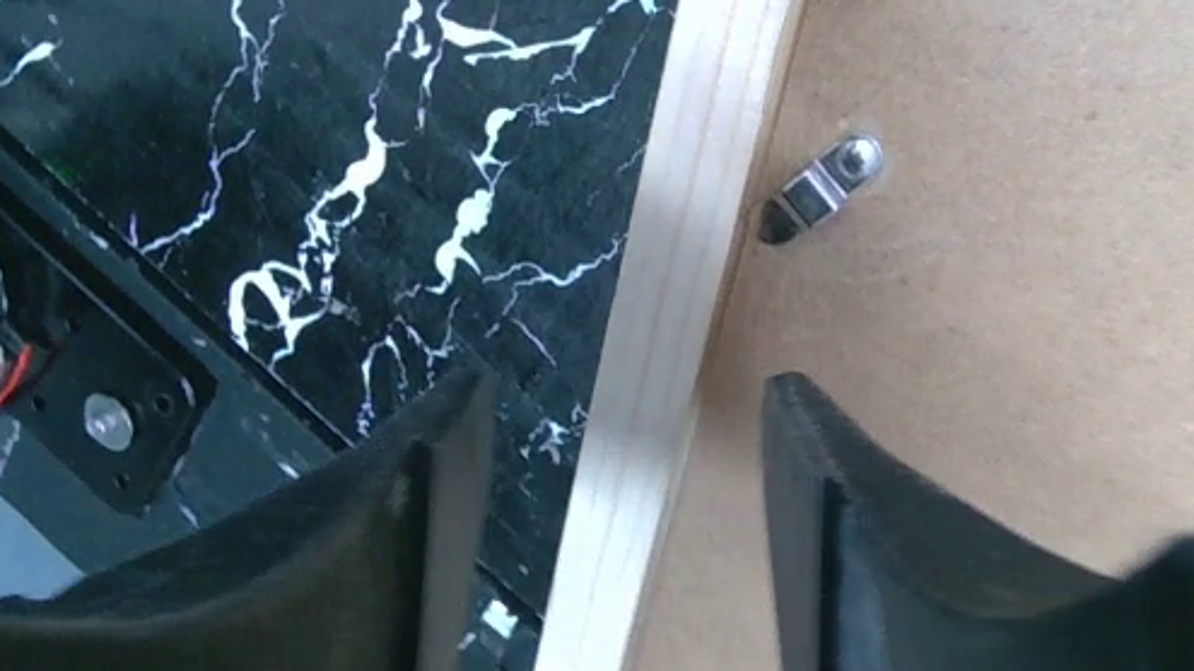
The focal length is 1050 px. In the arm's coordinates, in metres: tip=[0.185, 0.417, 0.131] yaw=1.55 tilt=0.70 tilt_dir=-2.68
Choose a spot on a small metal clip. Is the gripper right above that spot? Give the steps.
Small metal clip: at (843, 172)
Where the gripper would land: (797, 238)
Offset right in the picture: about 0.010 m
Offset up in the picture: about 0.015 m
Picture right, in the arm's axes = (cos(yaw), sin(yaw)) = (cos(1.55), sin(1.55)) = (0.021, 1.000)
Picture up, in the arm's axes = (-sin(yaw), cos(yaw)) = (-1.000, 0.021)
Move = offset right * picture right + offset up * picture up = 0.010 * (0.021, 1.000) + 0.015 * (-1.000, 0.021) = (-0.015, 0.010) m
Target = tip + move = (0.185, 0.417) + (-0.015, 0.010) = (0.170, 0.427) m
Distance to move = sqrt((-0.015)^2 + 0.010^2) = 0.018 m
Lined up (within 0.02 m)? 0.018 < 0.02, so yes
